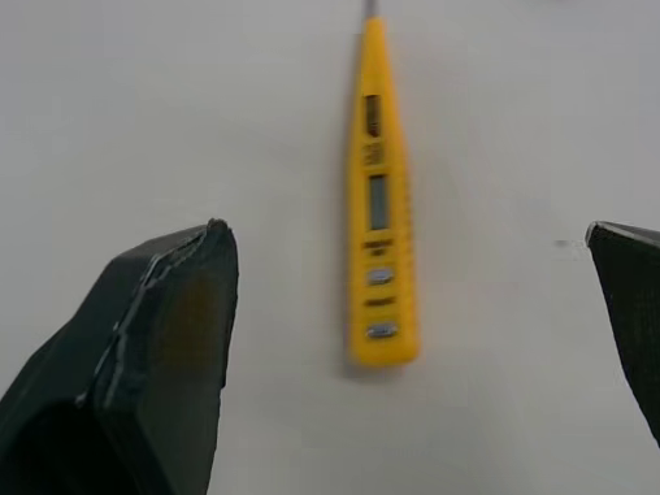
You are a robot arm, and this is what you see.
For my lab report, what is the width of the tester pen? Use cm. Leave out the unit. 1.7
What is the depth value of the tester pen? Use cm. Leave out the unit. 14.1
